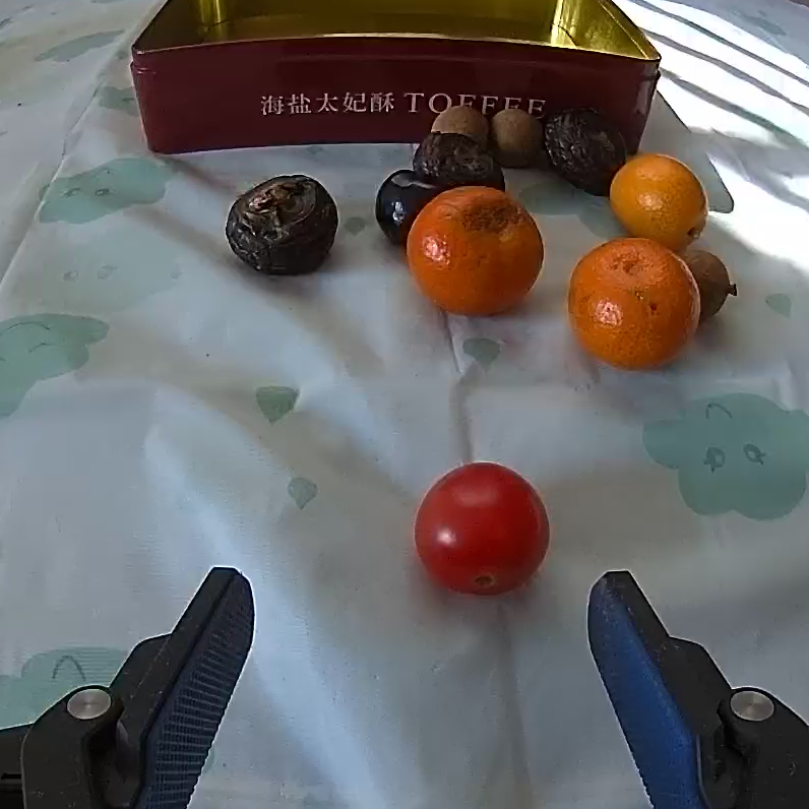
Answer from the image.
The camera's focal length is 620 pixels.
Looking at the picture, what's the actual width of the red tomato, in centimeters? Roughly is fine. Use a full sentence. For the red tomato, the width is 3 centimetres.
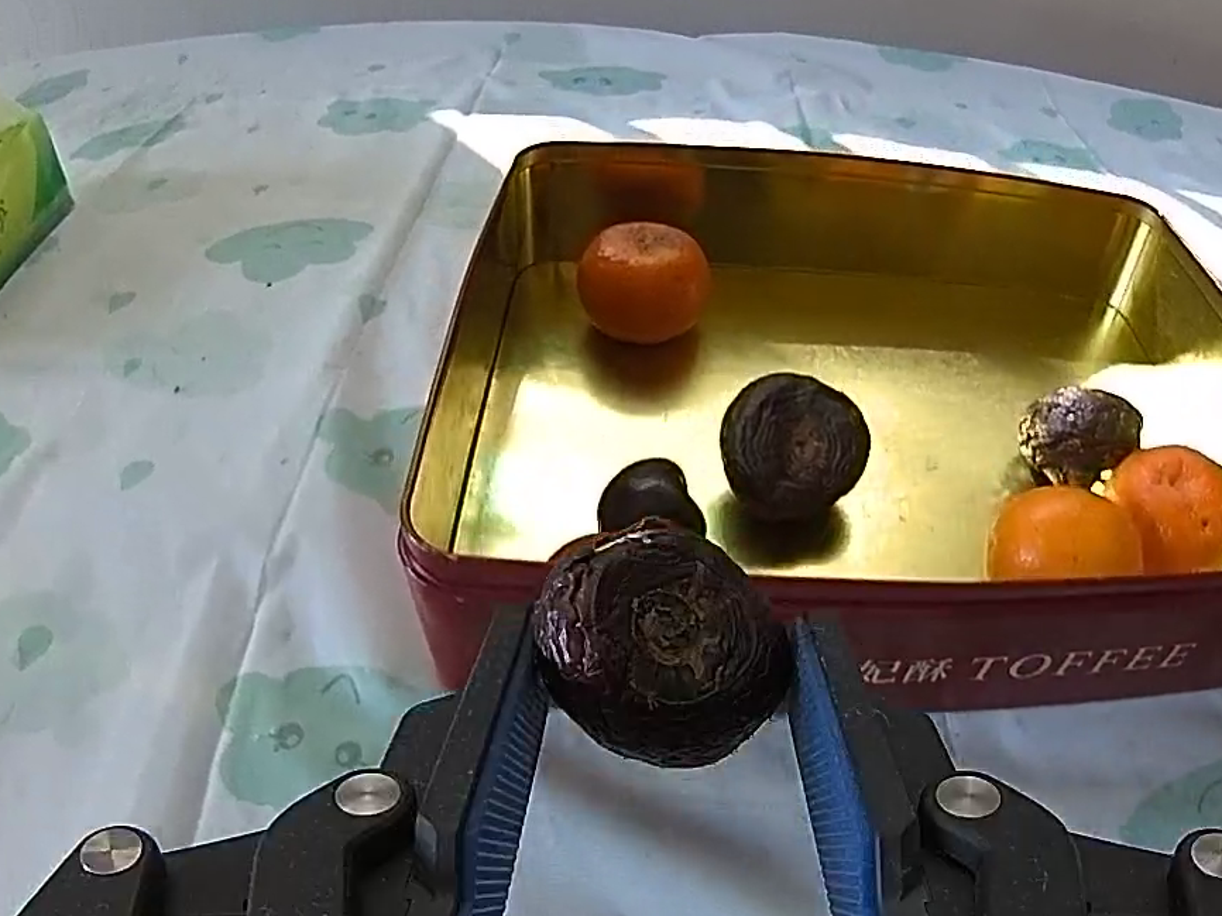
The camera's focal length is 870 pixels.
Looking at the picture, what's the actual width of the dark wrinkled fruit @ column 655, row 642, in centimeters? Roughly is fine. Use a full sentence. For the dark wrinkled fruit @ column 655, row 642, the width is 3 centimetres.
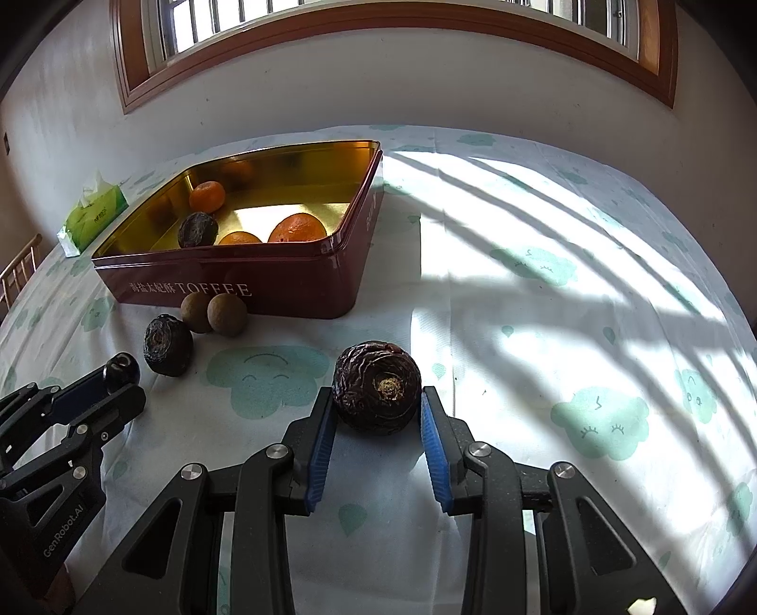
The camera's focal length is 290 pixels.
Looking at the picture, what's the actual width of the larger wrinkled dark fruit @ column 377, row 379, in centimeters? Roughly is fine. Use a full sentence. For the larger wrinkled dark fruit @ column 377, row 379, the width is 3 centimetres.
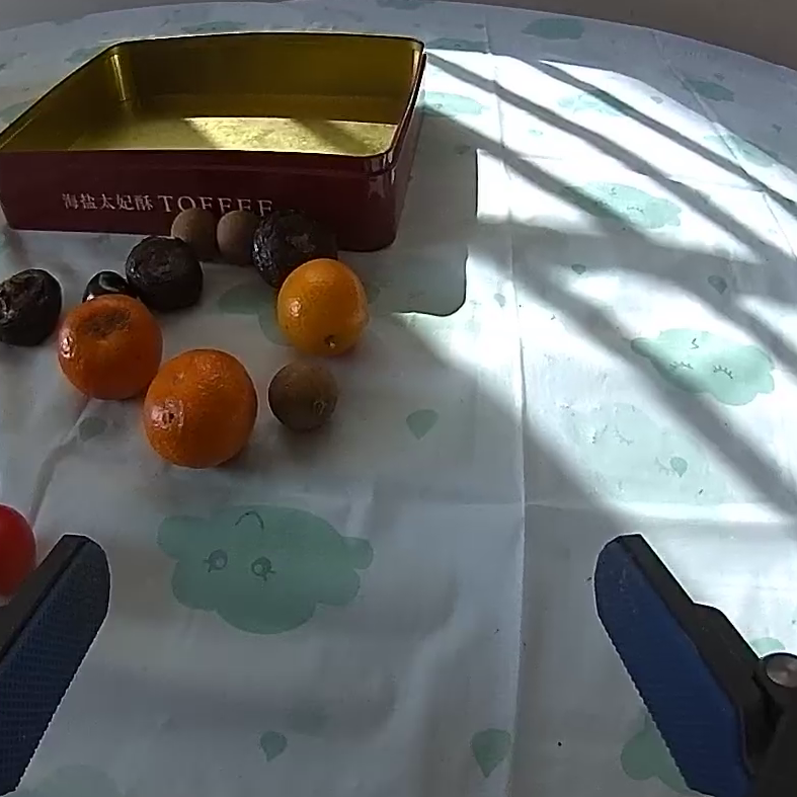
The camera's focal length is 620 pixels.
Looking at the picture, what's the actual width of the orange @ column 203, row 393, in centimeters? Roughly is fine. Use a full sentence. For the orange @ column 203, row 393, the width is 4 centimetres.
